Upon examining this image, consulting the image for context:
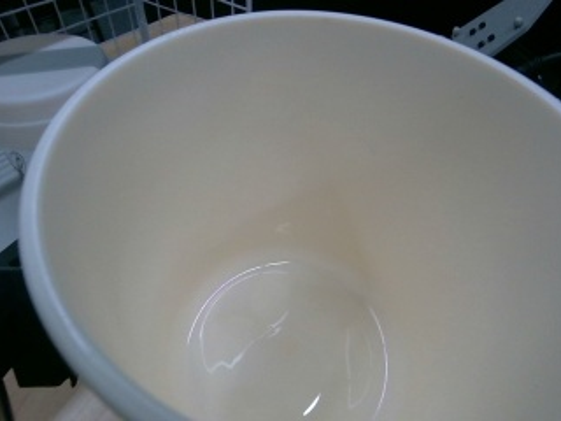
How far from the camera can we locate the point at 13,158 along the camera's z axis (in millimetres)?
220

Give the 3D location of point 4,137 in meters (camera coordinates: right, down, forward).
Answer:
(-0.147, -0.039, 0.197)

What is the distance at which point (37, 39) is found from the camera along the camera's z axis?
228 mm

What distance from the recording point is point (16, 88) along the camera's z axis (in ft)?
0.63

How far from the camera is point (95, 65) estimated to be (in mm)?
210

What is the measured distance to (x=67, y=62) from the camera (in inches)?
8.30

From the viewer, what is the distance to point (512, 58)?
0.912ft

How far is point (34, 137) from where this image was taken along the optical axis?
19.9 centimetres

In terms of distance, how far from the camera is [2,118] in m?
0.19

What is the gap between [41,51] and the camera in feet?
0.71
